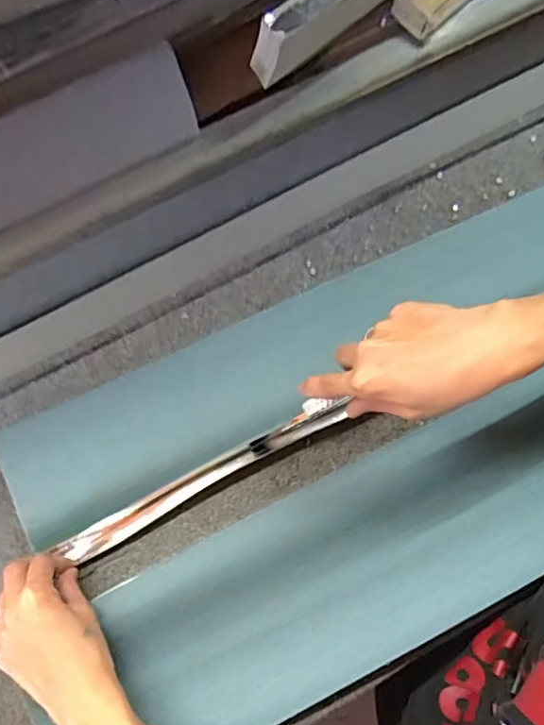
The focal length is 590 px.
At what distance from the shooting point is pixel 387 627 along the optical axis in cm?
38.8

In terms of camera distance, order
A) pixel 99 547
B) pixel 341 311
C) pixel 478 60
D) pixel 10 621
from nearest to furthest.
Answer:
1. pixel 10 621
2. pixel 99 547
3. pixel 341 311
4. pixel 478 60

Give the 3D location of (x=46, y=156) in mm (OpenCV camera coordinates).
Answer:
(-170, -143, 511)

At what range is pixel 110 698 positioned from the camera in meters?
0.339

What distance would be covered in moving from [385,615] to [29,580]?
253mm

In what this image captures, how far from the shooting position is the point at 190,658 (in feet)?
1.278

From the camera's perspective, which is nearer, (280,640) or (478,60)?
(280,640)

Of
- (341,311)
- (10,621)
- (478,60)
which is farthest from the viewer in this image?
(478,60)

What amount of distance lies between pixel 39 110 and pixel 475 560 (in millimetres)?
463

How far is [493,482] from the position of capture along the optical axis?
435 millimetres

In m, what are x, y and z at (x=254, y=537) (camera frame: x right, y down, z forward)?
(-0.013, 0.137, 0.425)

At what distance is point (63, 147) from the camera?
511 millimetres

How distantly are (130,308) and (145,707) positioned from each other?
332 millimetres

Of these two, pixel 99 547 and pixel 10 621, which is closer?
pixel 10 621

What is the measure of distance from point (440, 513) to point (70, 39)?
43.5cm

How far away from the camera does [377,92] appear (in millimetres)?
551

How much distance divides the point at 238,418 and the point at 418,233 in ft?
0.799

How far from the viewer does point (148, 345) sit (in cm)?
54.2

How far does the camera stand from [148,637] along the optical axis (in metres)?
0.396

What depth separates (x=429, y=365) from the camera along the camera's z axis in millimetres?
350

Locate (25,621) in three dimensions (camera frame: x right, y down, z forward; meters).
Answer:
(-0.164, 0.174, 0.362)

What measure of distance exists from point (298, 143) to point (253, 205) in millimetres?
62

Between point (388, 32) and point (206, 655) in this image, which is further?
point (388, 32)
